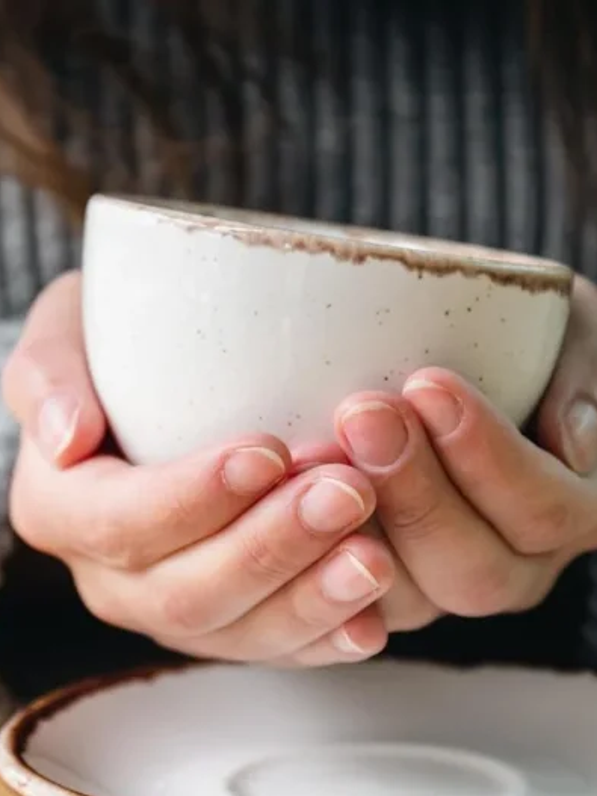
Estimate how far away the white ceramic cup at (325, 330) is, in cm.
35.7
